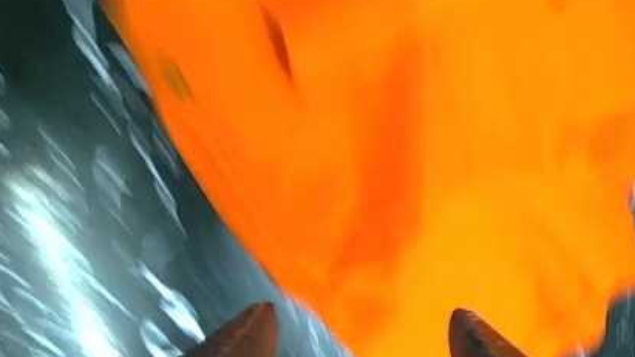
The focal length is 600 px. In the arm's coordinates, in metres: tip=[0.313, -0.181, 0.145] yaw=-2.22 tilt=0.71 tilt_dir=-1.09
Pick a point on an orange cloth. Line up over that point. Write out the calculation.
Orange cloth: at (519, 42)
Spot straight below the gripper: (263, 219)
Offset right in the image ≈ 0.125 m
Offset up in the image ≈ 0.080 m
Image right, in the arm's axes = (cos(yaw), sin(yaw)) = (cos(-2.22), sin(-2.22)) = (-0.605, -0.797)
Image up, in the arm's axes = (-sin(yaw), cos(yaw)) = (0.797, -0.605)
Move = offset right · image right + offset up · image up = 0.125 · (-0.605, -0.797) + 0.080 · (0.797, -0.605) = (-0.012, -0.148) m
Goal = tip + move = (0.313, -0.181) + (-0.012, -0.148) = (0.301, -0.329) m
Distance to move = √((-0.012)² + (-0.148)²) = 0.148 m
Already lined up (within 0.02 m)? 0.148 ≥ 0.02, so no
